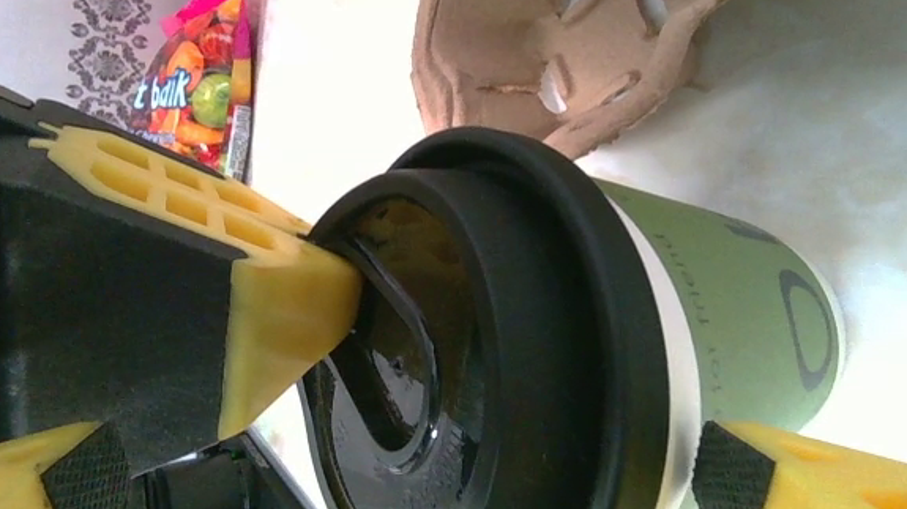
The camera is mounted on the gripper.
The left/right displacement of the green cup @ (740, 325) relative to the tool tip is 6 cm right.
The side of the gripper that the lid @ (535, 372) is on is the right.
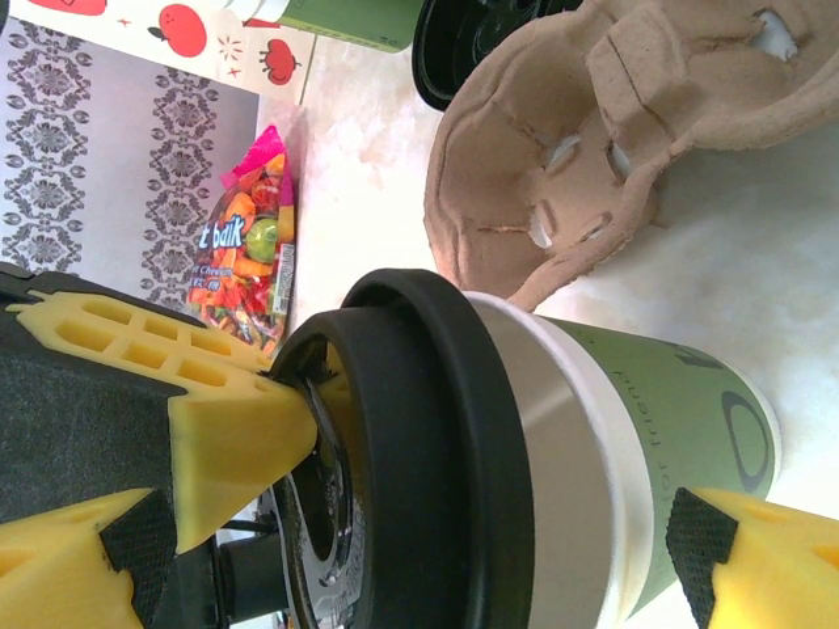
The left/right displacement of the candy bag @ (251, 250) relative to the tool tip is 16 cm left.
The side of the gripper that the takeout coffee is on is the right.
